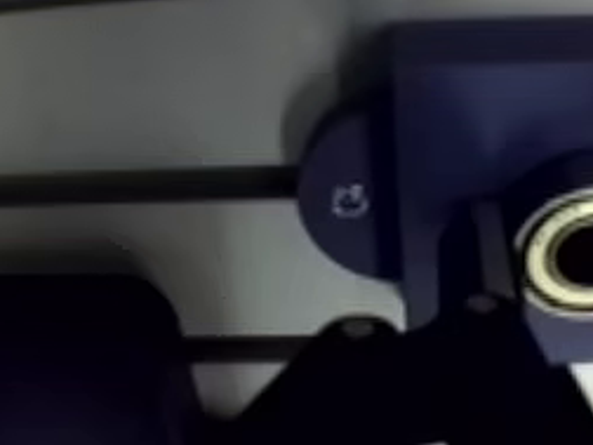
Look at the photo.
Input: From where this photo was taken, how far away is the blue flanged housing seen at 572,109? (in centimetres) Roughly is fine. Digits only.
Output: 16
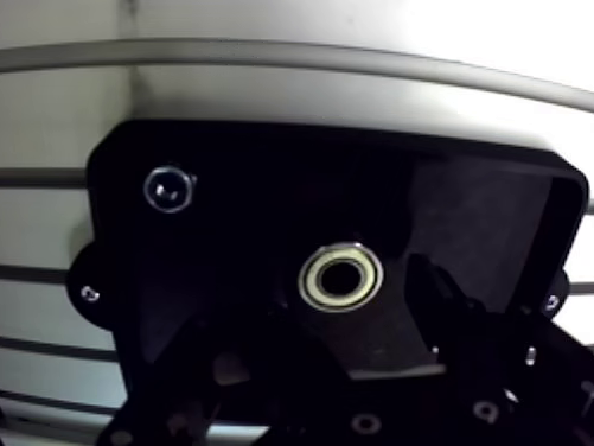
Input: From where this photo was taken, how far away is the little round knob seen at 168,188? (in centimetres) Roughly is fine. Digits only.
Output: 16
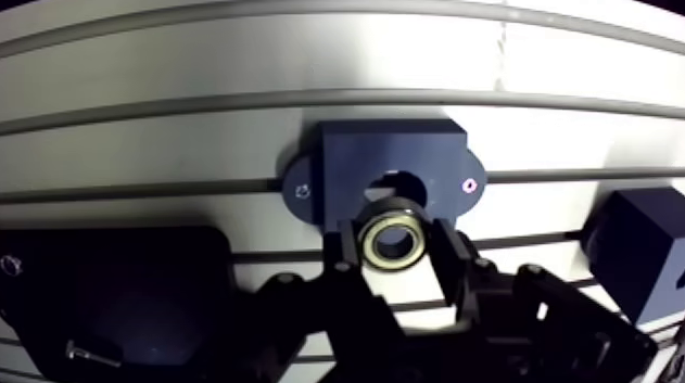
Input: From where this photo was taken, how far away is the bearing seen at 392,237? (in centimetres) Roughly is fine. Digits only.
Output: 18
